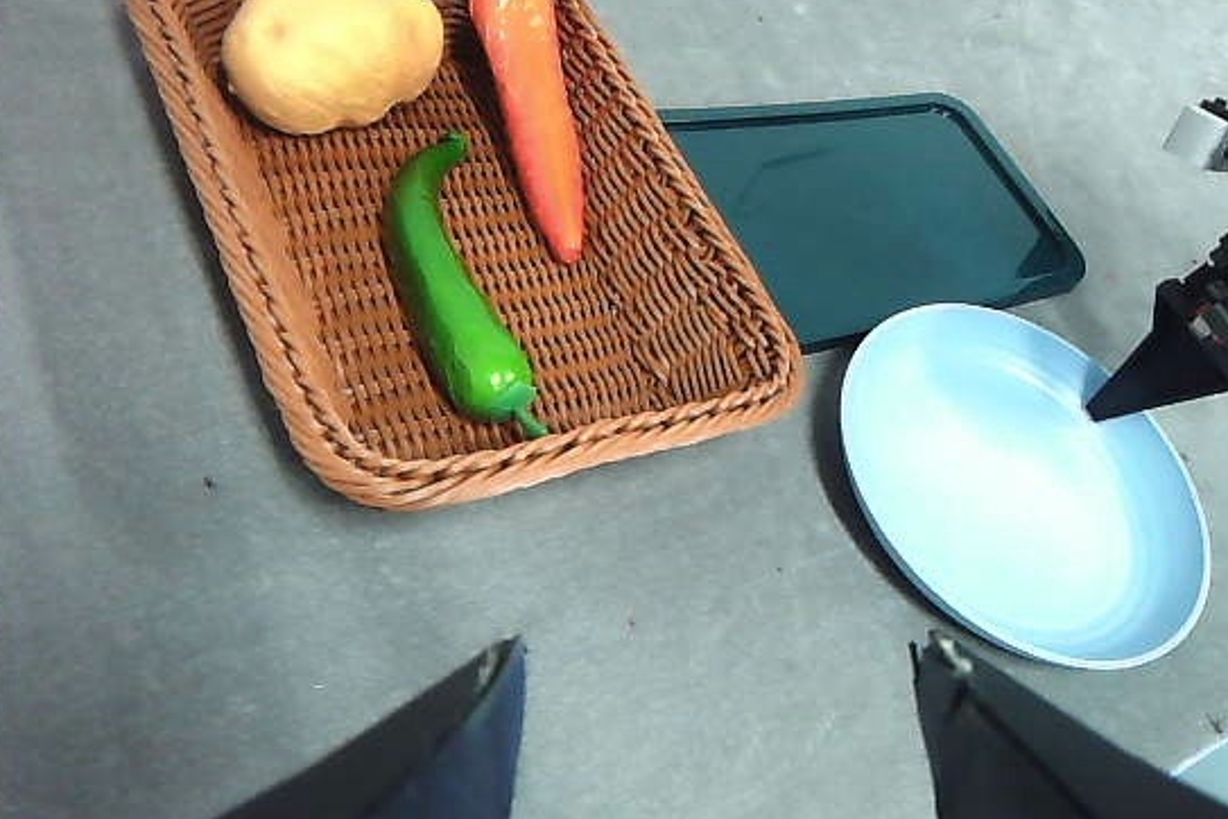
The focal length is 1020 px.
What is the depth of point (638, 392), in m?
0.440
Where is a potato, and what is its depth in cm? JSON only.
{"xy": [333, 44], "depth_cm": 40.8}
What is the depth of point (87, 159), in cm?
40.9
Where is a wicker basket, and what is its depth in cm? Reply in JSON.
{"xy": [573, 444], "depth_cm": 34.7}
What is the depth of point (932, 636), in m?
0.441
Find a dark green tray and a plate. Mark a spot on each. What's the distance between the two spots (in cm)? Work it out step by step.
Dark green tray: at (865, 200), depth ≈ 58.6 cm
Plate: at (1002, 505), depth ≈ 49.8 cm
Offset across the image ≈ 17.9 cm
Depth offset = 58.6 - 49.8 = 8.8 cm
Straight-line distance = sqrt(offset across the image^2 + depth offset^2) = sqrt(17.9^2 + 8.8^2) = 19.9 cm
